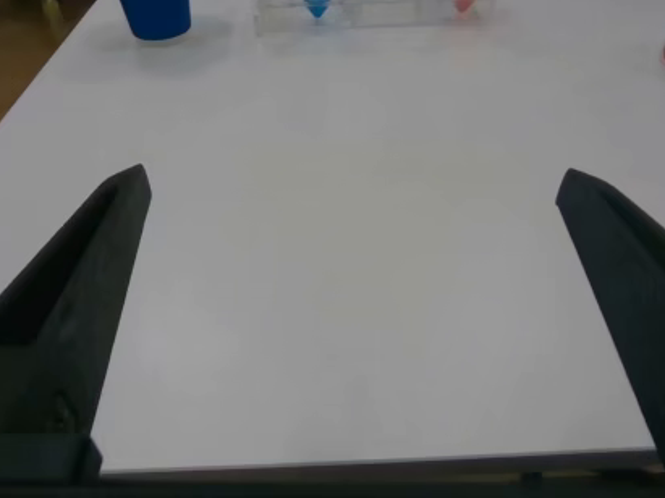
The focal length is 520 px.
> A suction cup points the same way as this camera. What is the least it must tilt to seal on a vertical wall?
47 degrees.
